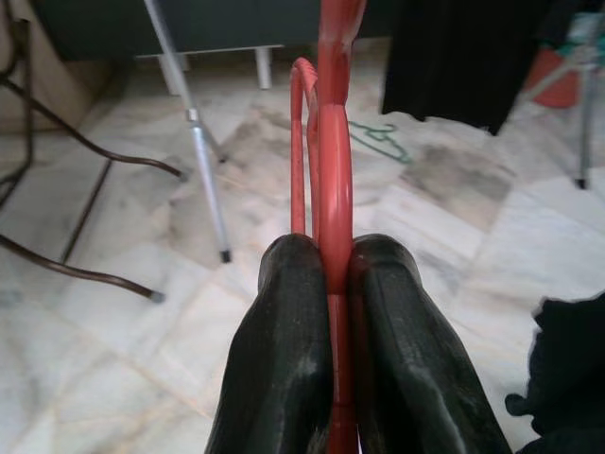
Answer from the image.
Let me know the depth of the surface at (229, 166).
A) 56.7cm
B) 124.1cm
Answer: B)
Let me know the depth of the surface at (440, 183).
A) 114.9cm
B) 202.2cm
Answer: A)
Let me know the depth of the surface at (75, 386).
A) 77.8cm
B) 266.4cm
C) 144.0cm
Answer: A)
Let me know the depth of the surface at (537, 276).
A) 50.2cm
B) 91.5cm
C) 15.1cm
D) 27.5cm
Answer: B)
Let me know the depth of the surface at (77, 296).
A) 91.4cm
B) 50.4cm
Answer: A)
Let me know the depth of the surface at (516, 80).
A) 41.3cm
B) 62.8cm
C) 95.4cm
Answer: C)
